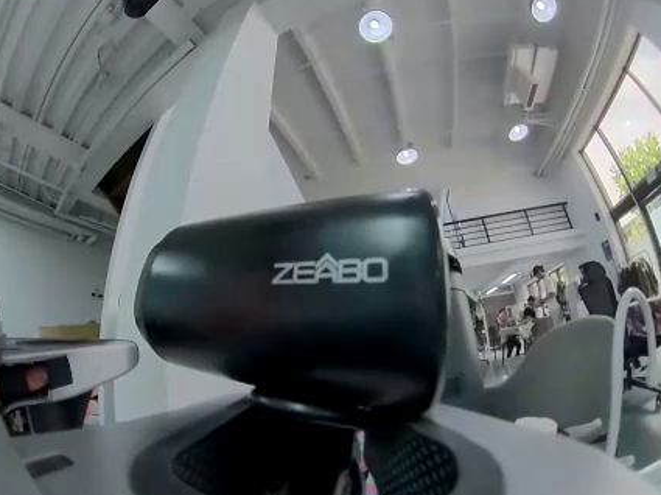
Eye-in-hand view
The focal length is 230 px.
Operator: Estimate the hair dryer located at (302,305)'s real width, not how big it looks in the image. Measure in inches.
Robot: 3.1 in
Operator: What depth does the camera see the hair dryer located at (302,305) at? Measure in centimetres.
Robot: 7.7 cm
